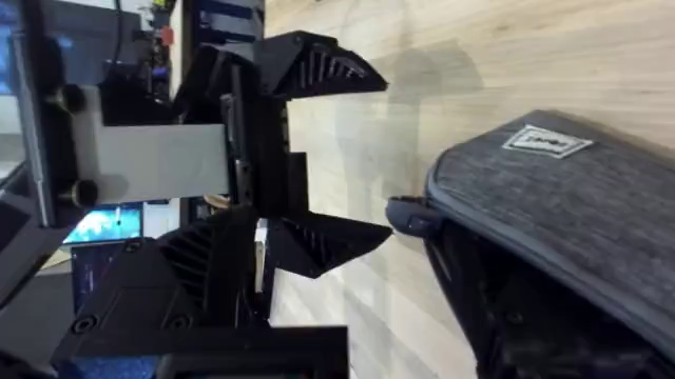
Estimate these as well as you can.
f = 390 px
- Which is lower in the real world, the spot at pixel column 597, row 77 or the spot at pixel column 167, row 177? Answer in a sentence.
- The spot at pixel column 597, row 77 is lower.
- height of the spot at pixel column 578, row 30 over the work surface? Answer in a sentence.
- Its height is 0.0 centimeters.
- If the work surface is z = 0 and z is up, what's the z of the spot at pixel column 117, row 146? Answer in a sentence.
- It's 24.0 centimeters up.
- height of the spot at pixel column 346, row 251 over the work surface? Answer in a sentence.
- It's 9.5 centimeters up.
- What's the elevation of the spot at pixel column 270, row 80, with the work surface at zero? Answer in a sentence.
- It's 14.2 centimeters up.
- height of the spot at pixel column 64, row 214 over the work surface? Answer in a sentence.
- Its height is 27.1 centimeters.
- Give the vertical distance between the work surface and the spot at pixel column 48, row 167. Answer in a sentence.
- Its height is 27.7 centimeters.
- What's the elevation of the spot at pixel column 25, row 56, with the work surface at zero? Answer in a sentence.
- It's 28.6 centimeters up.
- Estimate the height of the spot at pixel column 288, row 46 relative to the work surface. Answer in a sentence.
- It's 13.5 centimeters up.
